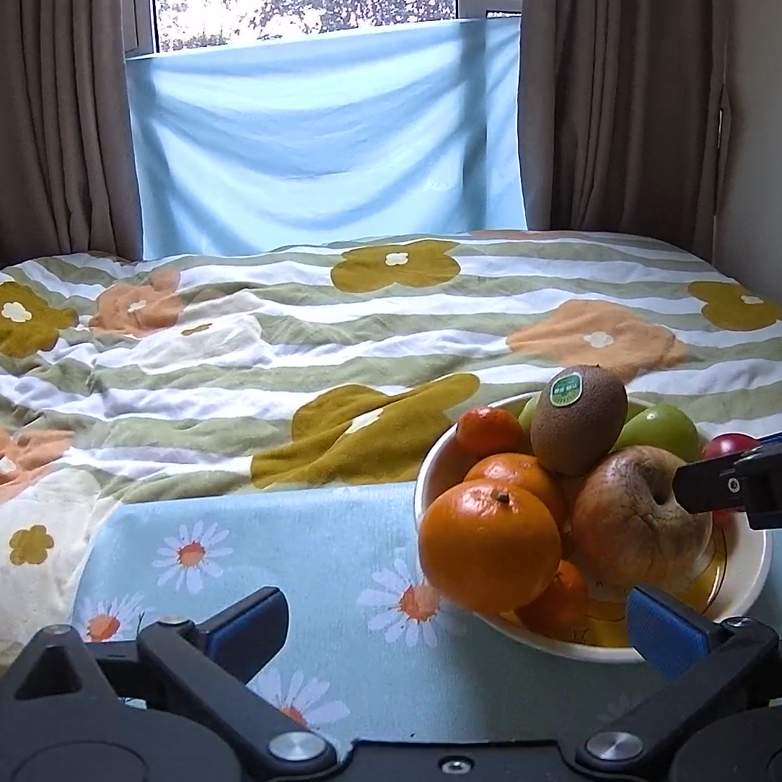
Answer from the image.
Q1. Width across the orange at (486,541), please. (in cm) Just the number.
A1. 5.9

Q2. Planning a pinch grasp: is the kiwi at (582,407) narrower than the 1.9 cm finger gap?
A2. Nope

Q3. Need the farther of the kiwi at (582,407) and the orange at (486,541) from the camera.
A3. kiwi

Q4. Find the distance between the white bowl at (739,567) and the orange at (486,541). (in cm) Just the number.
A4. 15.2

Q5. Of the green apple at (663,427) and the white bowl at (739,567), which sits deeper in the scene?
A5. green apple

